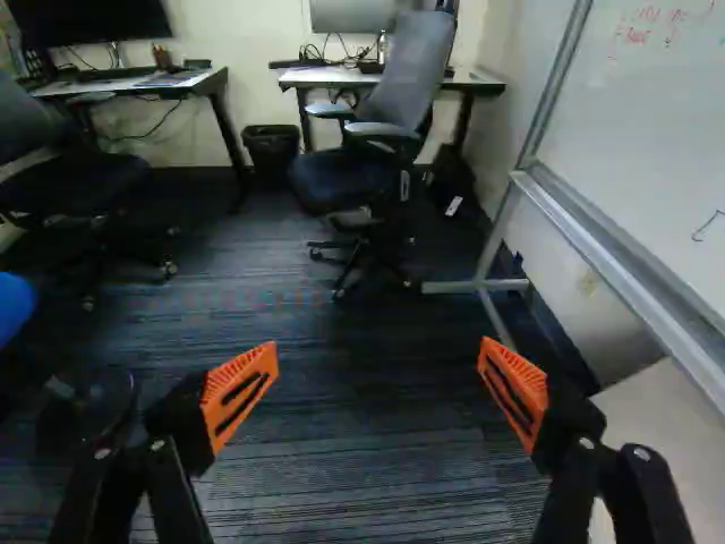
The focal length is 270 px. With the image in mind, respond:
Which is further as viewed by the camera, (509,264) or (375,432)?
(509,264)

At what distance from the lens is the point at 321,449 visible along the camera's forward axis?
0.89m

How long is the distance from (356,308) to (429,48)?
1.01m

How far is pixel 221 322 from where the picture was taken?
1.23m

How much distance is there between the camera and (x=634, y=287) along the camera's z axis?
1.693 ft

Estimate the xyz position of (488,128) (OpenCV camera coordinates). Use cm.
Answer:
(73.4, -97.6, 169.7)

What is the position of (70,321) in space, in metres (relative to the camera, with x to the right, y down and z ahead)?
(-1.387, 0.176, 1.205)

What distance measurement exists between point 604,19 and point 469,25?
1553 mm

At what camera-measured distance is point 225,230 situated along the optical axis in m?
1.71

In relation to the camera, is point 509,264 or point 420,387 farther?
point 509,264

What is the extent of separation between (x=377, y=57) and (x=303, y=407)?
1.98 metres

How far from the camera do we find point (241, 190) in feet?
6.52

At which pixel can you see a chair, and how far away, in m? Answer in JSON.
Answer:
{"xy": [346, 179], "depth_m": 1.085}

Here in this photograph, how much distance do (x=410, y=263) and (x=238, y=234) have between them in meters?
1.08

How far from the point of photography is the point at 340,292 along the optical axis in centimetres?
133.1

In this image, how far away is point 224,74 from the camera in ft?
5.50

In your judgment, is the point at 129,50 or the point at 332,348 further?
the point at 129,50

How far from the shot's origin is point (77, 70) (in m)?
1.61

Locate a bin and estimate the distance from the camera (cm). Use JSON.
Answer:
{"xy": [272, 155], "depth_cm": 190.4}
